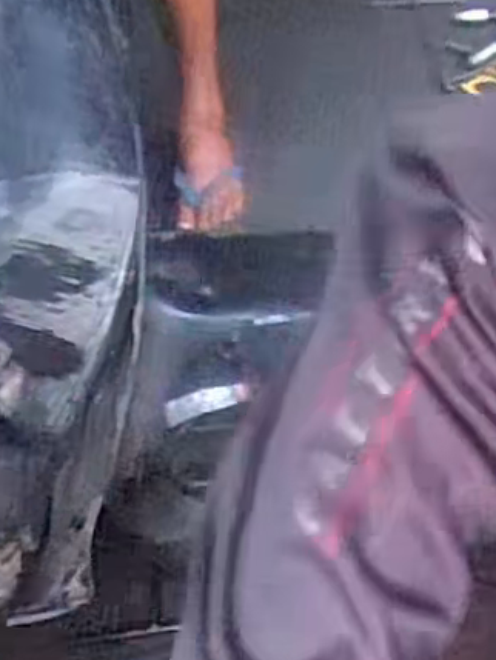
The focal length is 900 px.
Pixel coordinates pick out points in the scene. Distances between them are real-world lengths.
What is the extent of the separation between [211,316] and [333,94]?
0.530 meters

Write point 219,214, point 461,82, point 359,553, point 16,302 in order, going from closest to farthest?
point 359,553
point 16,302
point 219,214
point 461,82

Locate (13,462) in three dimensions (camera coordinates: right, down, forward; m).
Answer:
(-0.145, 0.084, 0.582)

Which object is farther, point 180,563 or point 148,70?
point 148,70

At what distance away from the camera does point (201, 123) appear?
1.422 metres

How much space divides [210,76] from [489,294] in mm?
1149

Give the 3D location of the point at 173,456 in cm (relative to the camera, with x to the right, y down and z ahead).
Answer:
(-6.7, 11.7, 83.7)

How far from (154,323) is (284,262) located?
0.177 m

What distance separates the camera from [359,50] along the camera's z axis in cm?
161.5

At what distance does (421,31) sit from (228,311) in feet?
2.684

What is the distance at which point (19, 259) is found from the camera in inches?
34.75

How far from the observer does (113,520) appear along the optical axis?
820 millimetres

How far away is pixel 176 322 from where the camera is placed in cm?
112.5

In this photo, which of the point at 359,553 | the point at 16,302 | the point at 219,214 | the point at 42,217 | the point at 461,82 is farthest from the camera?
the point at 461,82

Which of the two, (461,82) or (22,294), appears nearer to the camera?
(22,294)

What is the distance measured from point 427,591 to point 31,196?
0.773 m

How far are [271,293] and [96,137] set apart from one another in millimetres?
300

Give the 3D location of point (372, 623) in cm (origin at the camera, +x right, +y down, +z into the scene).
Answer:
(3.6, 8.5, 25.1)

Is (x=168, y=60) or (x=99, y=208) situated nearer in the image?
(x=99, y=208)

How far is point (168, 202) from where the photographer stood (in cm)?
124.3

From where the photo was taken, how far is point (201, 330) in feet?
3.706

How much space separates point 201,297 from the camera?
113.0cm

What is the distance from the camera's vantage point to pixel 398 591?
0.834 ft
